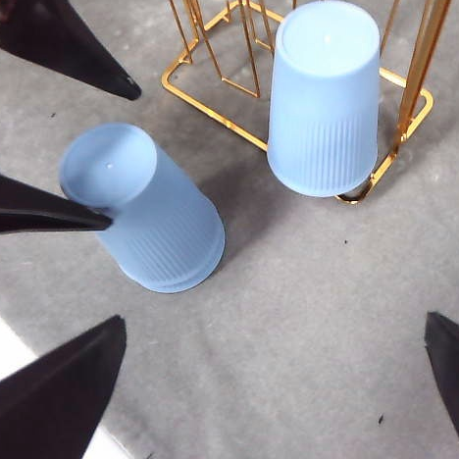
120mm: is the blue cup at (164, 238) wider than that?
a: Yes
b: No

b: No

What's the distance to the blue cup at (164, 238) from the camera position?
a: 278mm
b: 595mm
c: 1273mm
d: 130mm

a: 278mm

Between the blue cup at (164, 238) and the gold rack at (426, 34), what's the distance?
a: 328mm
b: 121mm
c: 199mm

c: 199mm

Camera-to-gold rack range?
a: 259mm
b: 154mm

a: 259mm

